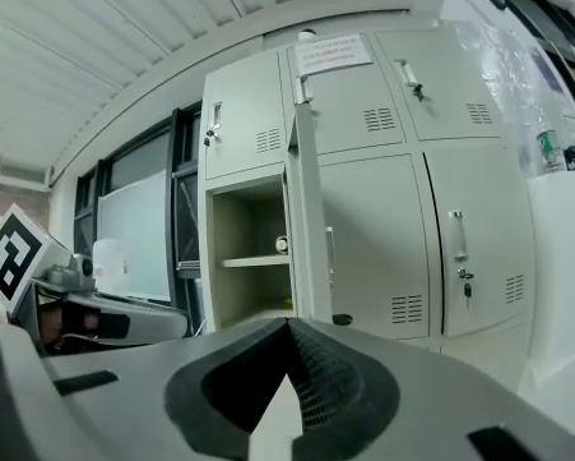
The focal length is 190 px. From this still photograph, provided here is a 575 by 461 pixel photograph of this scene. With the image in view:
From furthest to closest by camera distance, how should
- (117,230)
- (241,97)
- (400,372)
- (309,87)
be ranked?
(117,230) > (241,97) > (309,87) > (400,372)

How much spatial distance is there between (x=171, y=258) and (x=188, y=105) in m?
1.484

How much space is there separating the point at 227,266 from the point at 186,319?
0.423 m

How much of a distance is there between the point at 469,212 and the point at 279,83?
0.616 metres

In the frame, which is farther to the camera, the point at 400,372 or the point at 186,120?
the point at 186,120

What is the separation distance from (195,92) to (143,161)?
107.8 cm

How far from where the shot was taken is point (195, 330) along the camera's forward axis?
151.7 centimetres

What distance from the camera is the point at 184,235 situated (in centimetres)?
153.1

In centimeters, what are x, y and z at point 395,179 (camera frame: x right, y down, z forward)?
(24.6, -11.5, 39.1)

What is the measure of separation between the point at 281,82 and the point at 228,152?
269mm

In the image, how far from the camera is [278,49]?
50.2 centimetres

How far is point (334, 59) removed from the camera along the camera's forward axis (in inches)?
17.42

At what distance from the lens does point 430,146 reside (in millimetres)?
367

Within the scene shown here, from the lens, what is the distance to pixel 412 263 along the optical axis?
0.372m

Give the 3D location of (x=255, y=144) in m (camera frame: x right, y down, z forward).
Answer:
(-0.089, -0.237, 0.501)

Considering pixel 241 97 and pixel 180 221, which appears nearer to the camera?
pixel 241 97

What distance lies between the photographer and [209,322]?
0.513 meters

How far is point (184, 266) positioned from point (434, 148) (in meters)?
1.661

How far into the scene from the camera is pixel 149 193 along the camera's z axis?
1.745m

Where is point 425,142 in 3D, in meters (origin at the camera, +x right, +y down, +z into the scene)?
(0.328, -0.208, 0.371)

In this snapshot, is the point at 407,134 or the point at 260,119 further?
the point at 260,119

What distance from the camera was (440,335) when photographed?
338mm

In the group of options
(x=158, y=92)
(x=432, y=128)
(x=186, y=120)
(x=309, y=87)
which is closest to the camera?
(x=432, y=128)
